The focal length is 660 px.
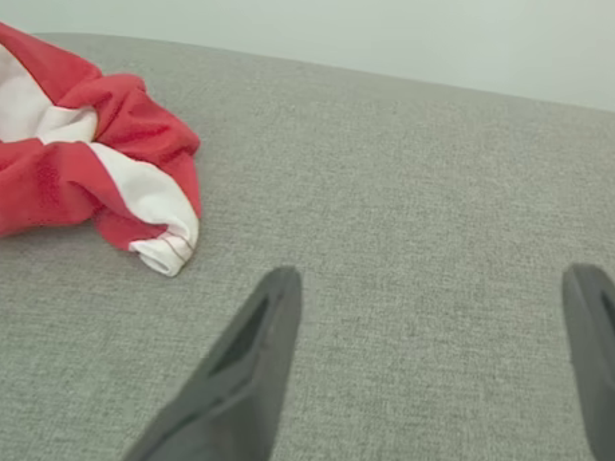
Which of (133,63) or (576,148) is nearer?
(576,148)

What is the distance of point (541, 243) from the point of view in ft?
0.94

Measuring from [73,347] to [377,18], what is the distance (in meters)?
0.48

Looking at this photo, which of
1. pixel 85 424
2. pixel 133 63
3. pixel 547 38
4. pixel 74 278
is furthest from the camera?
pixel 547 38

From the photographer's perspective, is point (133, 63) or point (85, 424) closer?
point (85, 424)

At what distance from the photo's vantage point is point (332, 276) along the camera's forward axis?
26.6cm

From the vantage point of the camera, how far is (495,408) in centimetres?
21.5

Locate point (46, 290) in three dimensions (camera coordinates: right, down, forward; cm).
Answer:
(-9.5, 2.3, 26.0)

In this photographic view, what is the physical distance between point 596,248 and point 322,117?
6.89 inches

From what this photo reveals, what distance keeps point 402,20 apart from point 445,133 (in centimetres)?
28.1

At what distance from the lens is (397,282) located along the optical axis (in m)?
0.26

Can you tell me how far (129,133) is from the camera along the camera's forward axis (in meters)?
0.31

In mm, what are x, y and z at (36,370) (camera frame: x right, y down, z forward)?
(-88, 47, 231)

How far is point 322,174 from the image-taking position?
0.33 metres

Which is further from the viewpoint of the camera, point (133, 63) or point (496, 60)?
point (496, 60)

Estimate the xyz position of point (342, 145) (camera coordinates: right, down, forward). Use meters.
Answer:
(0.020, -0.045, 0.354)

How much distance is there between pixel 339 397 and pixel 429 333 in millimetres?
45

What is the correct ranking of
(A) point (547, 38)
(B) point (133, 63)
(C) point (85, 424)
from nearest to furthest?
1. (C) point (85, 424)
2. (B) point (133, 63)
3. (A) point (547, 38)

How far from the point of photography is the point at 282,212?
0.30 meters

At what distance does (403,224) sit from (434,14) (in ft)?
1.25

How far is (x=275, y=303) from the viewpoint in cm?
10.0

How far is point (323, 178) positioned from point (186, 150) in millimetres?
66

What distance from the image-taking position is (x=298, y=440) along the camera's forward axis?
20.9 centimetres
